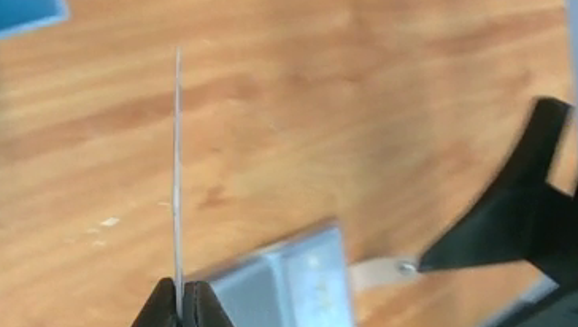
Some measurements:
Operator: Estimate the distance that separates point (16, 16) and point (383, 319). (Unit: inches) Leave out the unit.
Robot: 14.6
Operator: Estimate, in the real 3D scene, the distance from point (456, 105) to point (56, 43). (Unit: inches) Leave out the unit.
Robot: 14.9
Operator: Which is closer to the camera if you compare point (456, 105) and point (343, 137)?
Robot: point (343, 137)
Operator: How far off is point (343, 137) from point (556, 264), in inches? Leave out the unit.
Robot: 6.7
Operator: Quick one: depth of point (56, 43), in inches? Leave out the unit.
Robot: 13.9
Operator: Give the depth of point (556, 264) relative to the camera. (Unit: inches) Leave out the unit.
Robot: 16.4
